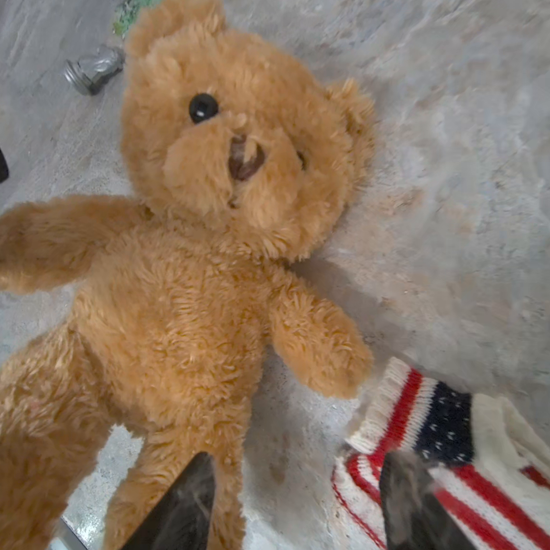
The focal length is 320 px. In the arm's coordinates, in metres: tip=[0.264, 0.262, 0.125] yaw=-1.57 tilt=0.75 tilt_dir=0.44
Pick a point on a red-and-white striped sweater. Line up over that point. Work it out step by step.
Red-and-white striped sweater: pixel (469, 469)
Going straight down, the gripper lands at: (353, 414)
Error right in the picture ~ 0.056 m
Error up in the picture ~ -0.019 m
Picture right, in the arm's axes = (cos(yaw), sin(yaw)) = (cos(-1.57), sin(-1.57)) = (0.001, -1.000)
Picture up, in the arm's axes = (-sin(yaw), cos(yaw)) = (1.000, 0.001)
Move = error right * picture right + error up * picture up = 0.056 * (0.001, -1.000) + (-0.019) * (1.000, 0.001) = (-0.019, -0.056) m
New position = tip + move = (0.264, 0.262) + (-0.019, -0.056) = (0.245, 0.206) m
Length of the move = sqrt((-0.019)**2 + (-0.056)**2) = 0.059 m
Lined up already (within 0.02 m)? 0.059 >= 0.02, so no
